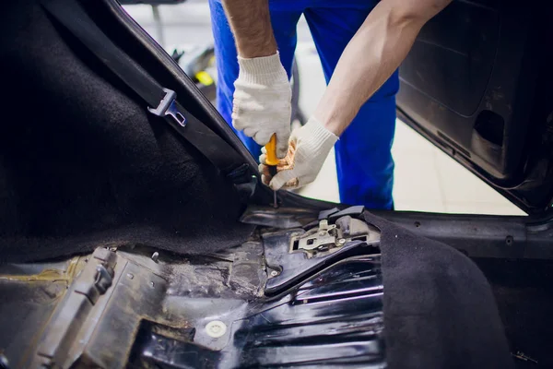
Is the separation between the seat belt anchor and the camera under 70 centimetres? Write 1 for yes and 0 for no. 0
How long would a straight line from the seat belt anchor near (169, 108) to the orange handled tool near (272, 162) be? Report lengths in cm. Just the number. 22
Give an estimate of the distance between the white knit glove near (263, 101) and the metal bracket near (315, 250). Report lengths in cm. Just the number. 27
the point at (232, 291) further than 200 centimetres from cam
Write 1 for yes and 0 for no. 0
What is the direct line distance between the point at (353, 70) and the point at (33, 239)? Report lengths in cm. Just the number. 61
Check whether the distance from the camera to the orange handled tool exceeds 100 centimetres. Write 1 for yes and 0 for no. 1
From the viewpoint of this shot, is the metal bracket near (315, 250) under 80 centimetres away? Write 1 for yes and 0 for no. 0
